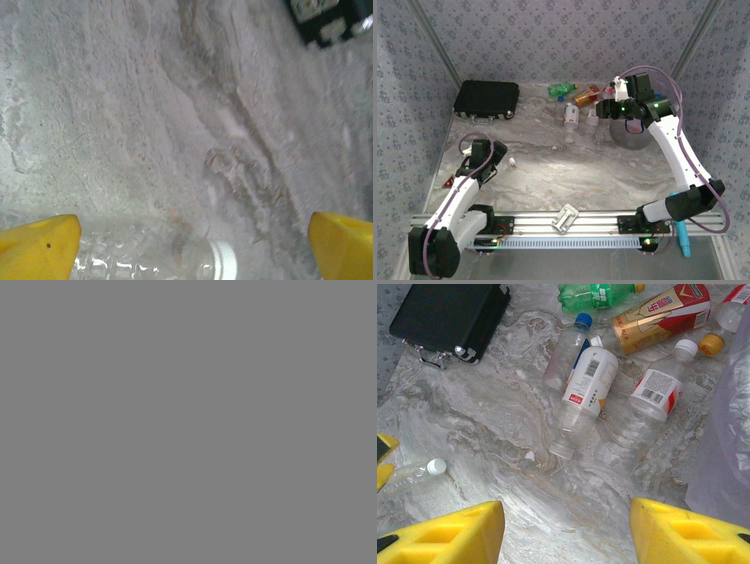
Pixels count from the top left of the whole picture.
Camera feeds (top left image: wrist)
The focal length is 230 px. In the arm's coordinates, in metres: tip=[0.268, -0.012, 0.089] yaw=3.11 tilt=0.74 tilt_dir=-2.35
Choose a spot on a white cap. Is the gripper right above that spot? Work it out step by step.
White cap: at (227, 260)
Going straight down, the gripper lands at: (133, 196)
Error right in the picture: about 0.051 m
Error up in the picture: about -0.039 m
Picture right, in the arm's axes = (cos(yaw), sin(yaw)) = (cos(3.11), sin(3.11)) = (-1.000, 0.032)
Picture up, in the arm's axes = (-sin(yaw), cos(yaw)) = (-0.032, -1.000)
Move = error right * picture right + error up * picture up = 0.051 * (-1.000, 0.032) + (-0.039) * (-0.032, -1.000) = (-0.050, 0.041) m
Target = tip + move = (0.268, -0.012) + (-0.050, 0.041) = (0.218, 0.029) m
Distance to move = sqrt((-0.050)^2 + 0.041^2) = 0.065 m
Lined up (within 0.02 m)? 0.065 >= 0.02, so no
